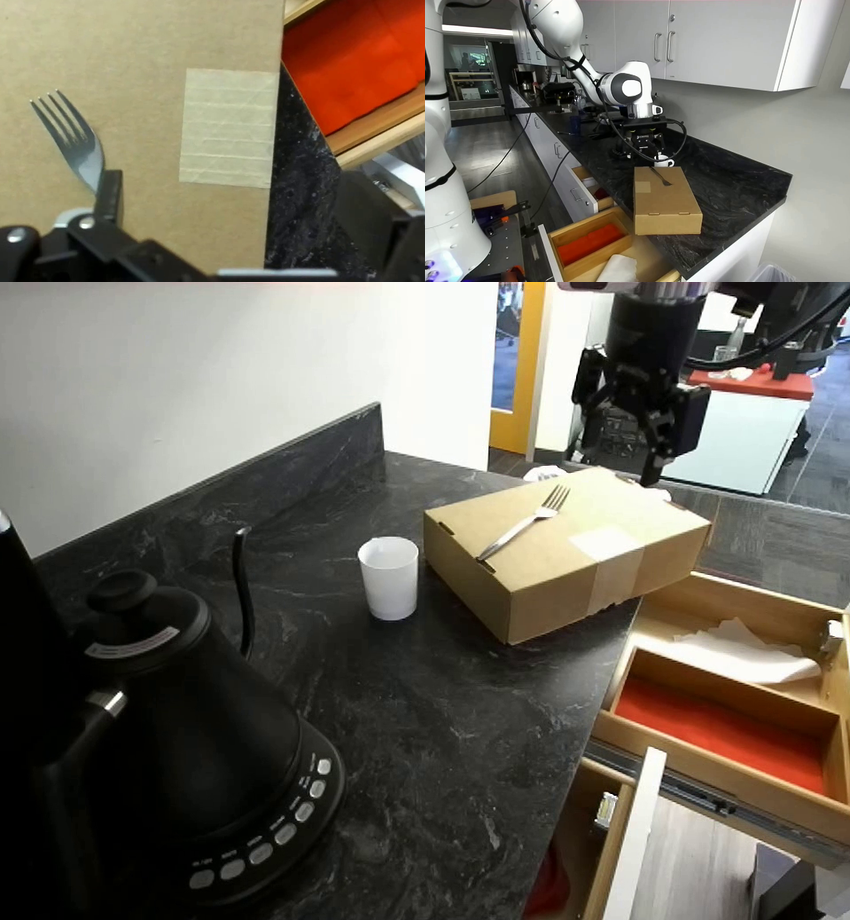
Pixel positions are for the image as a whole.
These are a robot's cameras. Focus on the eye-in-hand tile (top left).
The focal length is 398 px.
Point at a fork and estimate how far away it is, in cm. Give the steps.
Location: (85, 157)
Endpoints: (60, 150), (92, 129)
Apparent size = √((92 − 60)² + (150 − 129)²) = 38 px
Actual size ≈ 2.6 cm
Depth = focal length × actual size / apparent size = 398 × 2.6 / 38 = 27.2 cm
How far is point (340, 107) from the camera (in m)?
0.46
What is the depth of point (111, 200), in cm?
13.0
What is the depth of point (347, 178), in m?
0.15
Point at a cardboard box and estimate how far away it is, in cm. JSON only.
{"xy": [134, 31], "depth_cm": 24.5}
